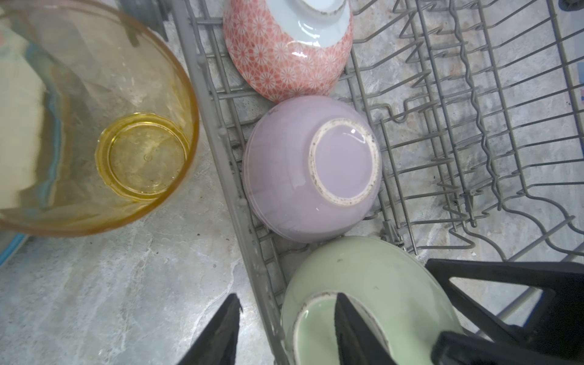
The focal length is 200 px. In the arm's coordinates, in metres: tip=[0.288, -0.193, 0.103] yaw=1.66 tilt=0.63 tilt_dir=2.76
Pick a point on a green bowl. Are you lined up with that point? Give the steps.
Green bowl: pixel (400, 300)
Going straight down, the gripper lands at: (252, 258)
Error right in the image ≈ 0.062 m
Error up in the image ≈ -0.005 m
Image right, in the arm's axes = (cos(yaw), sin(yaw)) = (cos(1.66), sin(1.66)) = (-0.089, 0.996)
Image up, in the arm's axes = (-sin(yaw), cos(yaw)) = (-0.996, -0.089)
Move = error right × image right + error up × image up = 0.062 × (-0.089, 0.996) + (-0.005) × (-0.996, -0.089) = (-0.001, 0.062) m
New position = tip + move = (0.288, -0.193) + (-0.001, 0.062) = (0.287, -0.131) m
Length of the move = √((-0.001)² + 0.062²) = 0.062 m
Lined up (within 0.02 m)? 0.062 ≥ 0.02, so no
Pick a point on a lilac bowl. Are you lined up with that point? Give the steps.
Lilac bowl: pixel (311, 156)
Going straight down, the gripper lands at: (252, 258)
Error right in the image ≈ 0.021 m
Error up in the image ≈ 0.069 m
Image right, in the arm's axes = (cos(yaw), sin(yaw)) = (cos(1.66), sin(1.66)) = (-0.089, 0.996)
Image up, in the arm's axes = (-sin(yaw), cos(yaw)) = (-0.996, -0.089)
Move = error right × image right + error up × image up = 0.021 × (-0.089, 0.996) + 0.069 × (-0.996, -0.089) = (-0.071, 0.015) m
New position = tip + move = (0.288, -0.193) + (-0.071, 0.015) = (0.217, -0.178) m
Length of the move = √((-0.071)² + 0.015²) = 0.073 m
Lined up (within 0.02 m)? 0.073 ≥ 0.02, so no
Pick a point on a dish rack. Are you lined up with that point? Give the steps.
Dish rack: pixel (459, 80)
Going straight down, the gripper lands at: (252, 258)
Error right in the image ≈ 0.281 m
Error up in the image ≈ 0.203 m
Image right, in the arm's axes = (cos(yaw), sin(yaw)) = (cos(1.66), sin(1.66)) = (-0.089, 0.996)
Image up, in the arm's axes = (-sin(yaw), cos(yaw)) = (-0.996, -0.089)
Move = error right × image right + error up × image up = 0.281 × (-0.089, 0.996) + 0.203 × (-0.996, -0.089) = (-0.227, 0.262) m
New position = tip + move = (0.288, -0.193) + (-0.227, 0.262) = (0.061, 0.069) m
Length of the move = √((-0.227)² + 0.262²) = 0.347 m
Lined up (within 0.02 m)? 0.347 ≥ 0.02, so no
